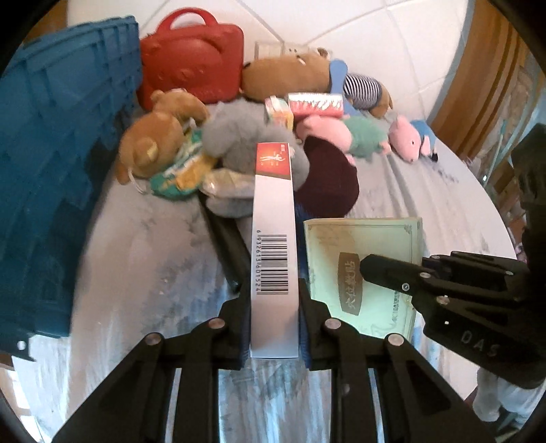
Question: Can you estimate how far the surface at (115, 321) is from the surface at (402, 260)?
Answer: 29.2 cm

Question: What's the z-distance of the surface at (407, 123) from the camera?
Answer: 39.9 cm

Question: Which is the more faraway one, the surface at (402, 260) or the surface at (115, 321)?
Answer: The surface at (115, 321)

Question: Who's closer to the camera, the surface at (403, 194) or the surface at (275, 314)?
Answer: The surface at (275, 314)

Question: From where this photo was taken, how far away is the surface at (138, 329)?
Answer: 18.2 cm

Question: How far does the camera sit from the surface at (246, 186)?
Answer: 22.4 cm

Question: What distance is there between the surface at (407, 123) and the surface at (138, 329)?
Answer: 65.7 cm

